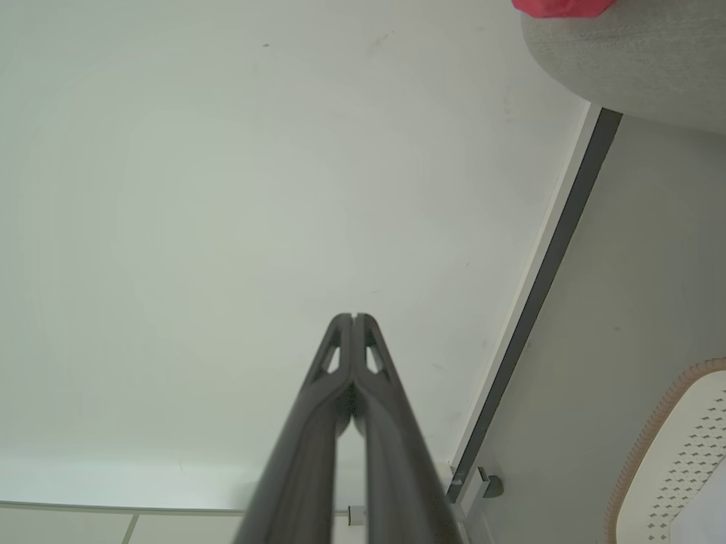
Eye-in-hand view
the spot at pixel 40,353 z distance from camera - 30 inches
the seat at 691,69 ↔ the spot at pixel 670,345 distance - 18 inches
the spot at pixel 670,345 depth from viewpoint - 20 inches
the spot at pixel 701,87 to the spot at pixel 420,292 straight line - 23 inches
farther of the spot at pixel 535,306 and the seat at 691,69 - The spot at pixel 535,306
